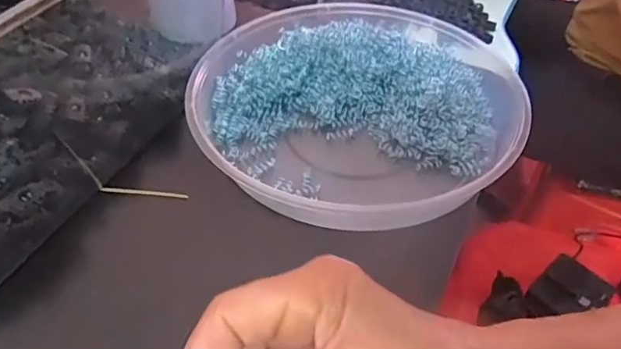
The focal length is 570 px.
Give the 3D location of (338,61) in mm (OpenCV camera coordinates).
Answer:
(23, -89, 447)

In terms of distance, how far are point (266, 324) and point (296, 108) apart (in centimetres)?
24.9

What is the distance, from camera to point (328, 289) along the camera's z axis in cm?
21.4

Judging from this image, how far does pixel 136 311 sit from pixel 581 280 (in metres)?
0.468

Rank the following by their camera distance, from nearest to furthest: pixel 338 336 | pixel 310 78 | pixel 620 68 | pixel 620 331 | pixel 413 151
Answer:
pixel 338 336 < pixel 620 331 < pixel 413 151 < pixel 310 78 < pixel 620 68

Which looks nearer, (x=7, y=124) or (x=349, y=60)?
(x=7, y=124)

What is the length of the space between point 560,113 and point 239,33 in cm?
48.7

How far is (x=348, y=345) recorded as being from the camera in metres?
0.200

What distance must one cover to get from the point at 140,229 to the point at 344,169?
0.469 feet

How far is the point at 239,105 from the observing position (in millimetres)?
431

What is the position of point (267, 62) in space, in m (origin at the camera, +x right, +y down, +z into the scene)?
(-0.033, -0.087, 0.446)

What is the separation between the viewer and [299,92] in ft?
1.446

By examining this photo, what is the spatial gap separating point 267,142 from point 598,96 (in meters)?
0.502

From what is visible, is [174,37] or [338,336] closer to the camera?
[338,336]

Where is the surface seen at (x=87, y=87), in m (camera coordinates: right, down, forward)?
(-0.151, -0.060, 0.402)

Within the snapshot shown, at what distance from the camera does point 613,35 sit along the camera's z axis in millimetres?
683

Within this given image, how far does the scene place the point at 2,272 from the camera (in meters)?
0.330

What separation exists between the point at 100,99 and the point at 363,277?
254mm

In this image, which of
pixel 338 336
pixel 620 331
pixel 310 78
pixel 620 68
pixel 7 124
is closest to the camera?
pixel 338 336

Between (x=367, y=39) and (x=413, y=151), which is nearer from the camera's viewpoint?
(x=413, y=151)

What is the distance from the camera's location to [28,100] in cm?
37.5

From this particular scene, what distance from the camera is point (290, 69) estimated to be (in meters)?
0.446

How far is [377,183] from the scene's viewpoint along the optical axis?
387mm
